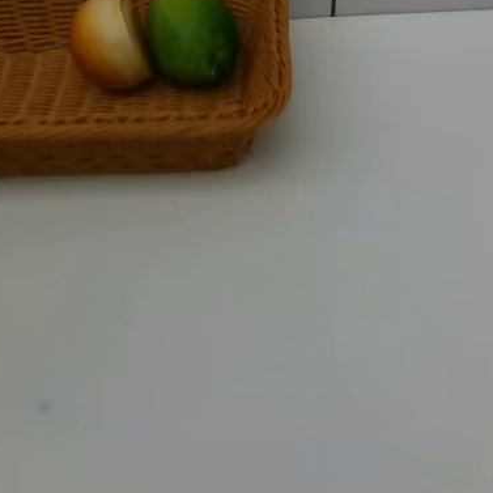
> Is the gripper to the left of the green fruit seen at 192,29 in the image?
Nope.
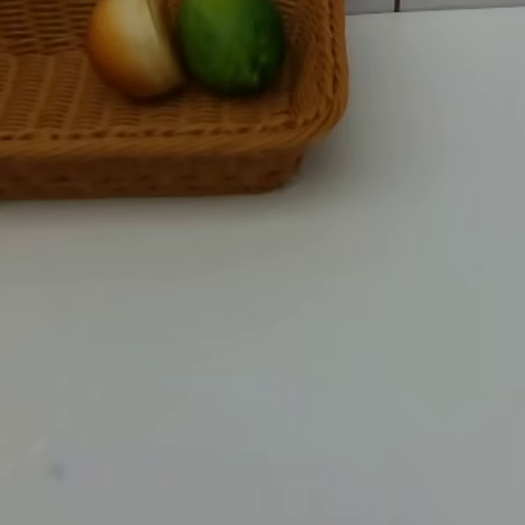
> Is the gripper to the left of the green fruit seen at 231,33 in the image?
Nope.
